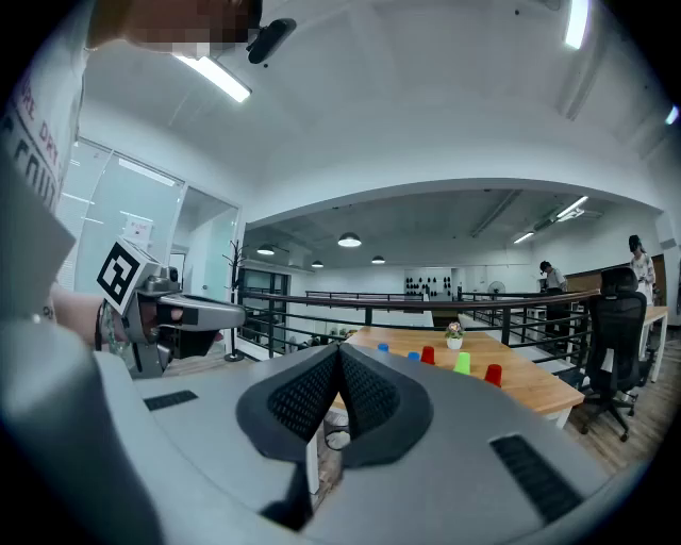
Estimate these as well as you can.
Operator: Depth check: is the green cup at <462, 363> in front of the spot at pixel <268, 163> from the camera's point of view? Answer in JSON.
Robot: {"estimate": true}
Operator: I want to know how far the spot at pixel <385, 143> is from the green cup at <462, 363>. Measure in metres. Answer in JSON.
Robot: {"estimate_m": 2.210}
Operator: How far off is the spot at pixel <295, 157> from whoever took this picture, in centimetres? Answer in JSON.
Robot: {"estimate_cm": 227.7}
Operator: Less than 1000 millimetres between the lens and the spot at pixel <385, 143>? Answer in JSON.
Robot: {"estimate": false}
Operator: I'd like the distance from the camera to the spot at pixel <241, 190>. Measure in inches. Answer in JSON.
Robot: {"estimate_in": 92.1}
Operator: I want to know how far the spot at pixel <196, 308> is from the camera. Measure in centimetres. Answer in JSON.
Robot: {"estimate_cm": 13.8}
